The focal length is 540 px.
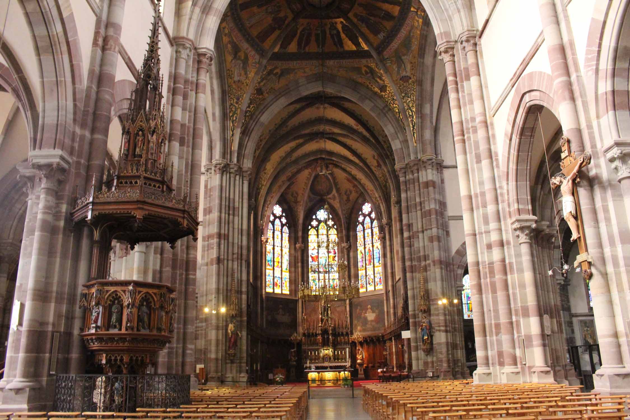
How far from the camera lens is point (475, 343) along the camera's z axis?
12945mm

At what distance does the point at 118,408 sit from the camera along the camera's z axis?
7.95 m

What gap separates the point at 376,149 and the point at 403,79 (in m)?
5.87

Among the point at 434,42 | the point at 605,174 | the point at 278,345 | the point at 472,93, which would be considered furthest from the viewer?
the point at 278,345

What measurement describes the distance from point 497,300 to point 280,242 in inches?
945

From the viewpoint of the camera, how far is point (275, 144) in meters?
28.3

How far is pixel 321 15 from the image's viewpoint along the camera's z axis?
2202 centimetres

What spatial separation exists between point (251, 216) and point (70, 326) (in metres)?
19.1

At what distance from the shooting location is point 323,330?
32.2 metres

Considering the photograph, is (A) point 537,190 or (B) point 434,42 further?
(B) point 434,42

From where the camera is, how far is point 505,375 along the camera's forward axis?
11.9 meters

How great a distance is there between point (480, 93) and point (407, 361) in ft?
41.9

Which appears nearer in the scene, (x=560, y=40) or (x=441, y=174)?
(x=560, y=40)

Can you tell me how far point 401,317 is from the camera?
84.0 ft

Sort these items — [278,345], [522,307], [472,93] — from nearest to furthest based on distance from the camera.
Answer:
[522,307]
[472,93]
[278,345]

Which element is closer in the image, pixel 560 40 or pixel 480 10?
pixel 560 40

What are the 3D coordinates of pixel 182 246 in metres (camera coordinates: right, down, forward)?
(-3.16, 0.87, 12.77)

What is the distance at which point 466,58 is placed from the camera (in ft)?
47.4

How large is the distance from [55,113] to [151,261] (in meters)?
3.78

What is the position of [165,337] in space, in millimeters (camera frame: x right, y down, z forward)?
(-2461, 2097, 8852)

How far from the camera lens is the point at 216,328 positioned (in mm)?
20438

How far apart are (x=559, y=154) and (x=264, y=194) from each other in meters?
18.8

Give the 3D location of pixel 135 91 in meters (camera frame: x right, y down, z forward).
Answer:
(-3.30, -2.19, 9.89)
